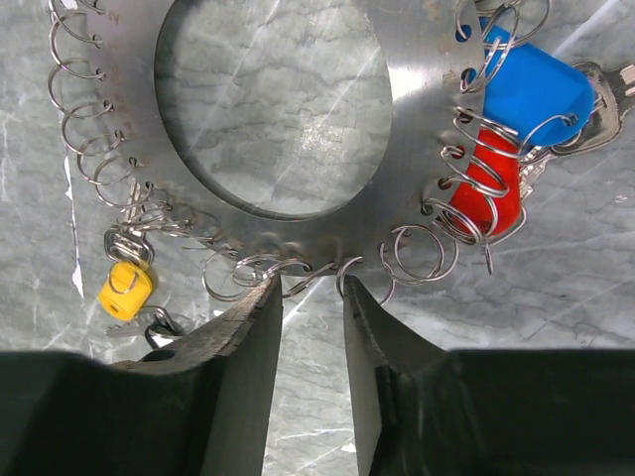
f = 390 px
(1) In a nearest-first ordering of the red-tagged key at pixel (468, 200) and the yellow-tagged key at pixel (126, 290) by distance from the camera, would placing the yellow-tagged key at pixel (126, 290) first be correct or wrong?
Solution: Wrong
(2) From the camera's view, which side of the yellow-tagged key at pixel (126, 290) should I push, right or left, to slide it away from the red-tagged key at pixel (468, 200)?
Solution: Right
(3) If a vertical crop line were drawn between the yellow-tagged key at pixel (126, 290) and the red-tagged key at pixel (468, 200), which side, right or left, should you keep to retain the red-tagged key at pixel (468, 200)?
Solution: Right
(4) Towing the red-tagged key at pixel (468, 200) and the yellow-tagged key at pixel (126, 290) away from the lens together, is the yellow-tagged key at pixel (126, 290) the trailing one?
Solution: No
